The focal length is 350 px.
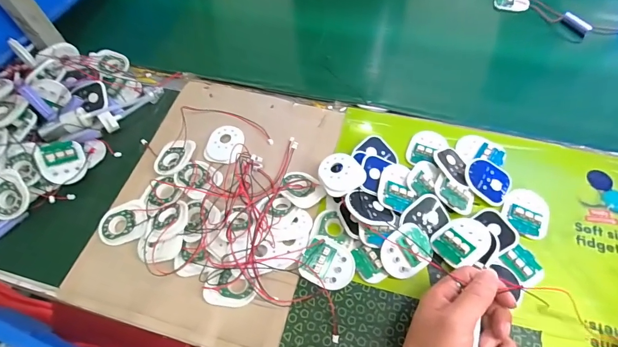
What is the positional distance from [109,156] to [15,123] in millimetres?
117

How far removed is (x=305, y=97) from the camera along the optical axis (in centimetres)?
52.8

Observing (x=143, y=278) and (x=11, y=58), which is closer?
(x=143, y=278)

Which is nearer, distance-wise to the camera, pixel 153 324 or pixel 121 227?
pixel 153 324

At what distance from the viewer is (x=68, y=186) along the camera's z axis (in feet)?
1.476

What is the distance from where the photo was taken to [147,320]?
38.4cm

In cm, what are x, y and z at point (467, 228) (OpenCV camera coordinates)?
(17.4, 6.1, 38.8)

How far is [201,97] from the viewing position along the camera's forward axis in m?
0.519

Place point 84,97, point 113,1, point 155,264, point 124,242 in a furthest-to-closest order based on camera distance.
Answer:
point 113,1 > point 84,97 > point 124,242 > point 155,264

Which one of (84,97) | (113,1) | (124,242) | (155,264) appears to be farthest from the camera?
(113,1)

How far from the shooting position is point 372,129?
1.550 feet

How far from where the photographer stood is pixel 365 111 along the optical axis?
0.500 metres

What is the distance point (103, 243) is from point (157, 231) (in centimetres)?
8.6

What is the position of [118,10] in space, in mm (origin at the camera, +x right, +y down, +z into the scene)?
(-368, -316, 680)

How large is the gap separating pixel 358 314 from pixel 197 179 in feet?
0.822

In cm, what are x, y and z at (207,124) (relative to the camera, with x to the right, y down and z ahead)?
(-13.9, -6.7, 48.4)

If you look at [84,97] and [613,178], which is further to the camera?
[84,97]

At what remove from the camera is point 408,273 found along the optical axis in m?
0.376

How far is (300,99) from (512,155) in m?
0.294

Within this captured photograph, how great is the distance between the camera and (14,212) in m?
0.427

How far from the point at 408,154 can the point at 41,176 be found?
18.32 inches

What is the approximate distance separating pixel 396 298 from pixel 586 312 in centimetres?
19.2

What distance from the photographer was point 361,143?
44.6 centimetres
